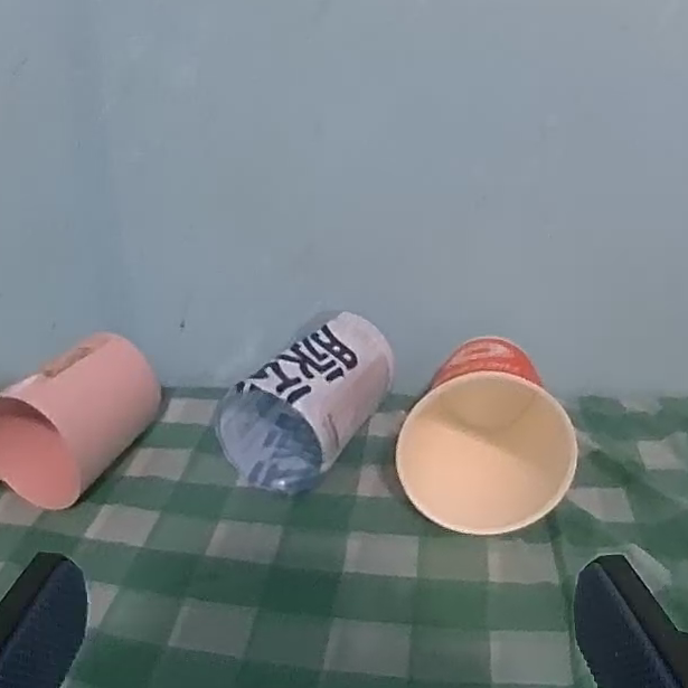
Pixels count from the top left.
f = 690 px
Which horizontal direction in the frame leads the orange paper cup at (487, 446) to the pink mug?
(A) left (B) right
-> A
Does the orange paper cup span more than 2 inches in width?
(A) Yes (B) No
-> A
